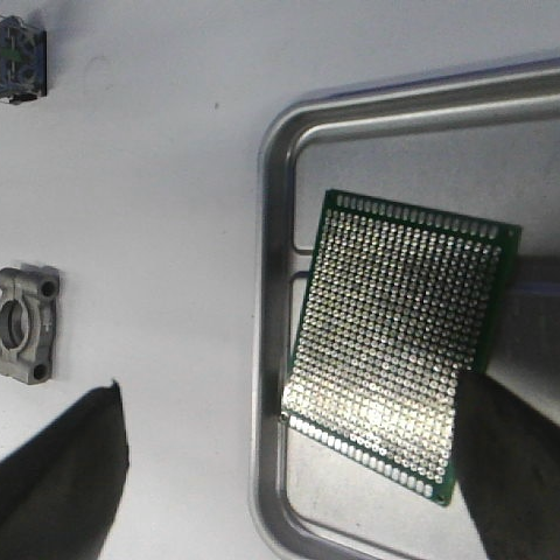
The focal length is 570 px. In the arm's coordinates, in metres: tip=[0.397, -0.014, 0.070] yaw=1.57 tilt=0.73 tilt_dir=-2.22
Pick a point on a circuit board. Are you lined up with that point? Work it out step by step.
Circuit board: at (406, 282)
Spot straight below the gripper: (416, 383)
Offset right in the picture ≈ -0.001 m
Offset up in the picture ≈ 0.029 m
Picture right, in the arm's axes = (cos(yaw), sin(yaw)) = (cos(1.57), sin(1.57)) = (0.001, 1.000)
Picture up, in the arm's axes = (-sin(yaw), cos(yaw)) = (-1.000, 0.001)
Move = offset right * picture right + offset up * picture up = -0.001 * (0.001, 1.000) + 0.029 * (-1.000, 0.001) = (-0.029, -0.001) m
Goal = tip + move = (0.397, -0.014) + (-0.029, -0.001) = (0.368, -0.015) m
Distance to move = sqrt((-0.029)^2 + (-0.001)^2) = 0.029 m
Lined up (within 0.02 m)? 0.029 >= 0.02, so no
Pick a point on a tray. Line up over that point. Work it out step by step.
Tray: at (541, 146)
Spot straight below the gripper: (416, 383)
Offset right in the picture ≈ 0.037 m
Offset up in the picture ≈ 0.062 m
Picture right, in the arm's axes = (cos(yaw), sin(yaw)) = (cos(1.57), sin(1.57)) = (0.001, 1.000)
Picture up, in the arm's axes = (-sin(yaw), cos(yaw)) = (-1.000, 0.001)
Move = offset right * picture right + offset up * picture up = 0.037 * (0.001, 1.000) + 0.062 * (-1.000, 0.001) = (-0.062, 0.037) m
Goal = tip + move = (0.397, -0.014) + (-0.062, 0.037) = (0.335, 0.023) m
Distance to move = sqrt((-0.062)^2 + 0.037^2) = 0.072 m
Lined up before moving (within 0.02 m)? 0.072 >= 0.02, so no
